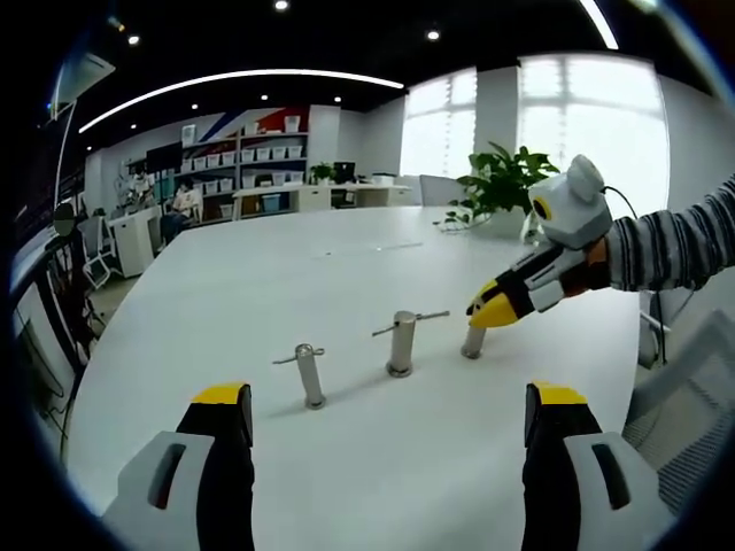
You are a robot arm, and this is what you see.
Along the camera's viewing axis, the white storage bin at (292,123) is 404.1 cm out.
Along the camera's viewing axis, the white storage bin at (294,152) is 428.0 cm out.
